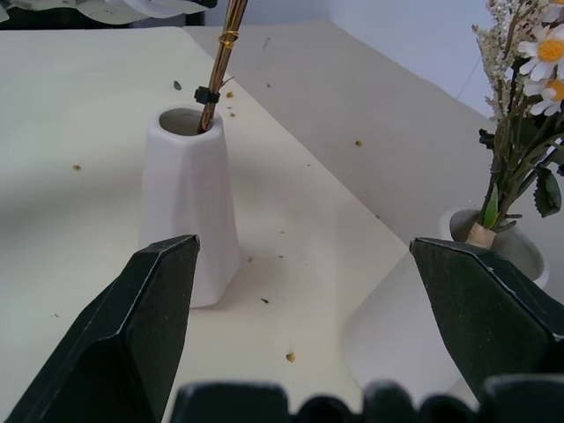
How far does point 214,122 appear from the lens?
0.203m

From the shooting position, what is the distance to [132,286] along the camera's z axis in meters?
0.066

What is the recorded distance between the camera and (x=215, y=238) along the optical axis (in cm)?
23.5

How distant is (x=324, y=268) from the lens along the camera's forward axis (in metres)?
0.327

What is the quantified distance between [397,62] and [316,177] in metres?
0.453

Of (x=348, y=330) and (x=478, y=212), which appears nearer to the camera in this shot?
(x=478, y=212)

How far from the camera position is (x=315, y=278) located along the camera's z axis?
0.316m

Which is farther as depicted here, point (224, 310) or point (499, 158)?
point (224, 310)

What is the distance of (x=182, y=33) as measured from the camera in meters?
0.660

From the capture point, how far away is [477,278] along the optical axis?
0.074m

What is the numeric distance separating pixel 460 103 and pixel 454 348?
715mm

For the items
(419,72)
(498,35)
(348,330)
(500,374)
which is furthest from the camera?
(419,72)

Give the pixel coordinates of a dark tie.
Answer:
(206, 95)

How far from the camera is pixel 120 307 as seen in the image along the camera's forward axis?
6.2 cm

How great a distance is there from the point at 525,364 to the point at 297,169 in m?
0.377

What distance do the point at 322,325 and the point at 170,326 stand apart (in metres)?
0.225

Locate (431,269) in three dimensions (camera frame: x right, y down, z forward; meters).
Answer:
(0.041, 0.016, 0.092)

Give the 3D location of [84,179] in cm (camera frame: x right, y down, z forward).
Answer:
(-19.3, -3.1, 34.4)
